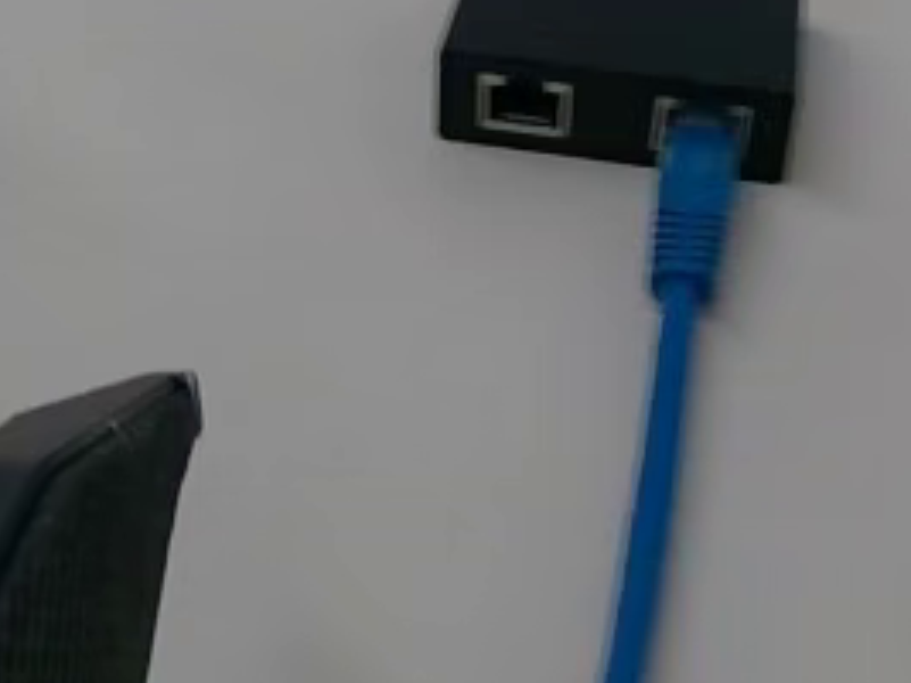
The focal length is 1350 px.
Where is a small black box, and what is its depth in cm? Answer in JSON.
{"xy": [602, 18], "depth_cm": 21.0}
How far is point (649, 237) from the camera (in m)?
0.198
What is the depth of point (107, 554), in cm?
8.2
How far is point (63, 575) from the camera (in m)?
0.074
